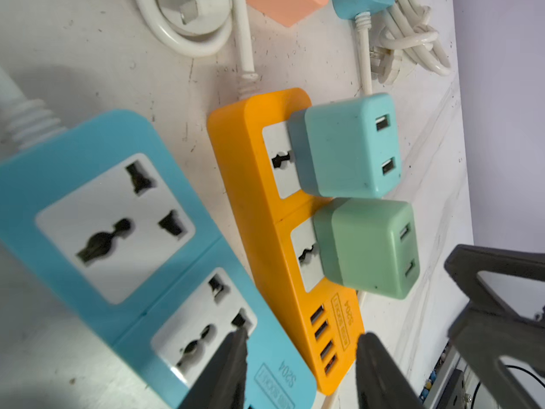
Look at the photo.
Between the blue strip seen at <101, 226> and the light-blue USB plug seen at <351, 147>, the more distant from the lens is the light-blue USB plug.
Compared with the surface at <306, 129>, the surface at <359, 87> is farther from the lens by 108 millimeters.
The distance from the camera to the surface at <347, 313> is 181 millimeters.
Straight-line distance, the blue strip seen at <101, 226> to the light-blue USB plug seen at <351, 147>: 93 millimeters.
